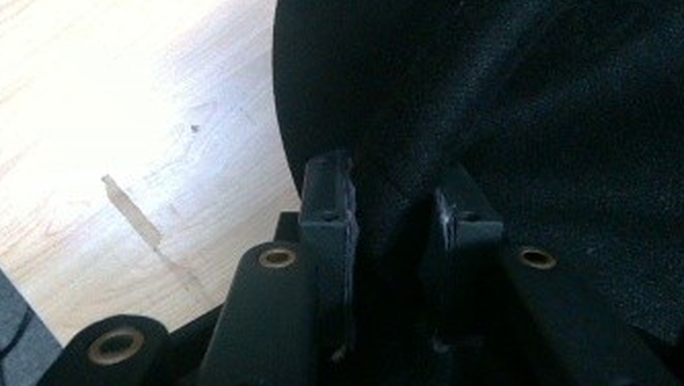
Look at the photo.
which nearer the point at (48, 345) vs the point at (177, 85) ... The point at (177, 85).
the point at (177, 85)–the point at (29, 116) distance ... 94 mm.
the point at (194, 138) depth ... 283 mm.
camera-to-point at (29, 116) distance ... 277 mm.
